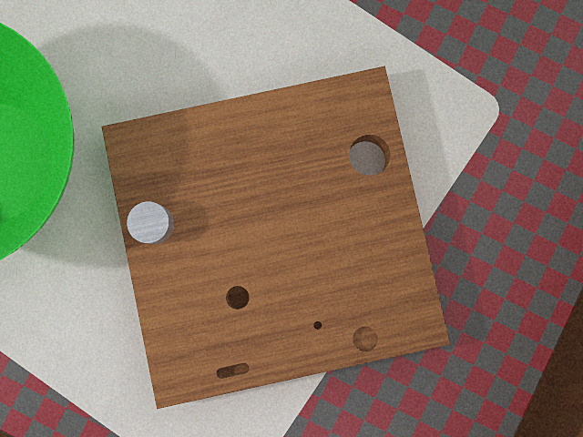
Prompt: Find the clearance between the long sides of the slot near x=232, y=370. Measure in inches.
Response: 0.3

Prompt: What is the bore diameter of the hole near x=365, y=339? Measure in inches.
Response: 0.7

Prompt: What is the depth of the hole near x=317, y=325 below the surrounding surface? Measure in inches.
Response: 0.3

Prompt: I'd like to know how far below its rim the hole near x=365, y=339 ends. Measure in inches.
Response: 0.2

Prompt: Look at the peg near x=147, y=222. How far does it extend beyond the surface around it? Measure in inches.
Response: 0.8

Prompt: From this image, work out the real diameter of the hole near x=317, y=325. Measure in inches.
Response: 0.2

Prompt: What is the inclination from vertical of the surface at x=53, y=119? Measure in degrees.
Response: 34

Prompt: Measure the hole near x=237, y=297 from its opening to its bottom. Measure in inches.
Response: 0.7

